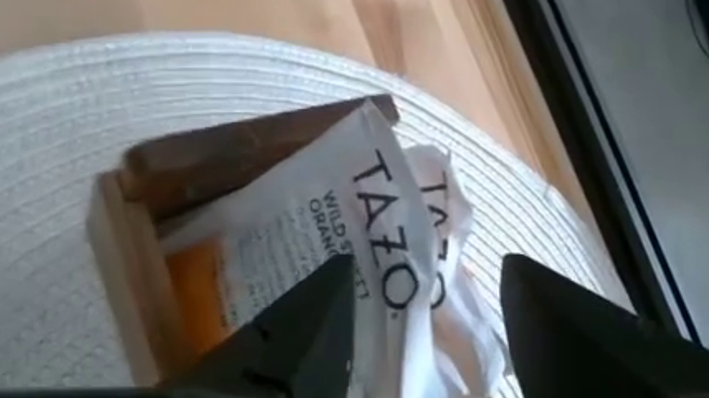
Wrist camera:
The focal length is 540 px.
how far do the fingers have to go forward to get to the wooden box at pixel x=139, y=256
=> approximately 0.005 meters
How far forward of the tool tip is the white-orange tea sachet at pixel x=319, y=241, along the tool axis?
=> approximately 0.006 meters
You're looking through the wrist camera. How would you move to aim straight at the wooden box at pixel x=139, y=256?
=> left: 0.063 meters and up: 0.002 meters
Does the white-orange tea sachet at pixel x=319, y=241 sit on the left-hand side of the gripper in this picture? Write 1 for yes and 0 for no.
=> 1
